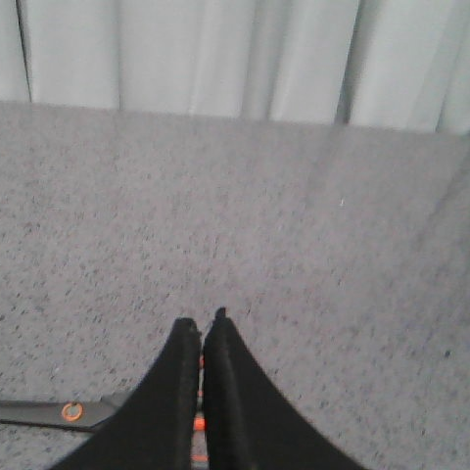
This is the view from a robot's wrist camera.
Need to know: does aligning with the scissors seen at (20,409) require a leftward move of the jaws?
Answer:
Yes.
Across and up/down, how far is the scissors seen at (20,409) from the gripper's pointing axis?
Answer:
Left 9.9cm; down 12.0cm.
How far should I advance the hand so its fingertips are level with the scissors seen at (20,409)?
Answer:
~11.5cm.
